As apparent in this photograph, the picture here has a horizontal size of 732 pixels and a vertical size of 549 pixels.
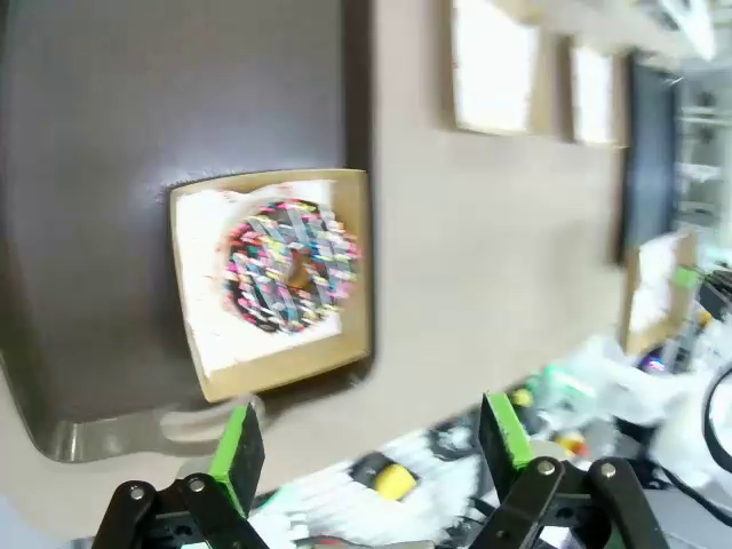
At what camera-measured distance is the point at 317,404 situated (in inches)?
14.24

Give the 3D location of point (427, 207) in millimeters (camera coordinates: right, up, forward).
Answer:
(56, 66, 372)

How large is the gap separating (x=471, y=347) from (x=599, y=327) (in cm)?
33.1

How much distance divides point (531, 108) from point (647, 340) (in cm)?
31.7

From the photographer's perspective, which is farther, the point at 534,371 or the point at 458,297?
the point at 534,371

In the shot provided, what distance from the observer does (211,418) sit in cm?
30.5

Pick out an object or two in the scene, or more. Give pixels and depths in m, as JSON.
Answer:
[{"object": "donut", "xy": [292, 267], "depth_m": 0.273}]

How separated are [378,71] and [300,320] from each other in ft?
0.69

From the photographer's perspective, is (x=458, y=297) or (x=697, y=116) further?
(x=697, y=116)

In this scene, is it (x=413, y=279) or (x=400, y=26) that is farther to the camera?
(x=413, y=279)

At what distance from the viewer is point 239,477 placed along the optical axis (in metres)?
0.12

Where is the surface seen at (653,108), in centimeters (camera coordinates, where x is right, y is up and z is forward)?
(53.1, 31.7, 58.5)

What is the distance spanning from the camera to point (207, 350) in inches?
10.17

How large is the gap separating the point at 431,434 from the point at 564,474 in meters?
0.62

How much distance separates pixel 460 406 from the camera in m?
0.47

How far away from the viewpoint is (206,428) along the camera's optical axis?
30.3 cm

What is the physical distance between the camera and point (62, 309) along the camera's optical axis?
0.752 ft

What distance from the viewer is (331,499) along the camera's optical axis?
574 mm
